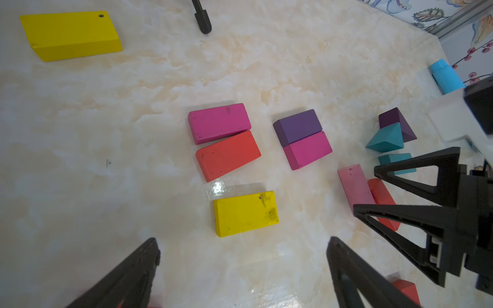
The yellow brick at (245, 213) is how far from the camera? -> 6.3 inches
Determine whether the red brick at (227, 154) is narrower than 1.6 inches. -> yep
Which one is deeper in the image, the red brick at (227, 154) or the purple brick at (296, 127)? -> the purple brick
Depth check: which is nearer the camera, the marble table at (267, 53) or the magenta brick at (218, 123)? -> the magenta brick
